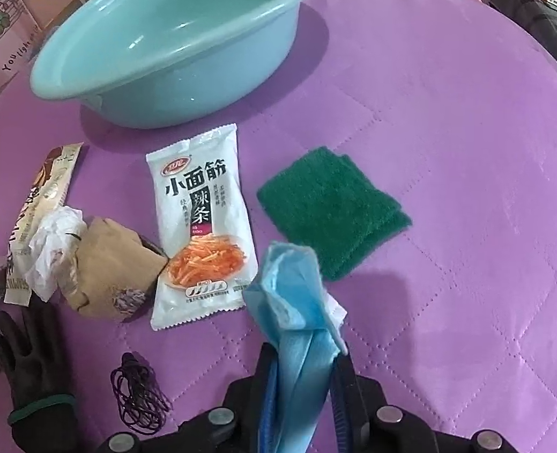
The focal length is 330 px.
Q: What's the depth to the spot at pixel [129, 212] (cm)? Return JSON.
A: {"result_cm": 23.4}
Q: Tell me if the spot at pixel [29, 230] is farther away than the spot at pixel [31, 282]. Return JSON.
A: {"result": true}
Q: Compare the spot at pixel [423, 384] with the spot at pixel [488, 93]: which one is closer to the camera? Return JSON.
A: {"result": "spot at pixel [423, 384]"}
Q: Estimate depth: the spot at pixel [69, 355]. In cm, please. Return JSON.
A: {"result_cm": 19.4}
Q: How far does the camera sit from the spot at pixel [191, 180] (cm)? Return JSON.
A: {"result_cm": 21.6}
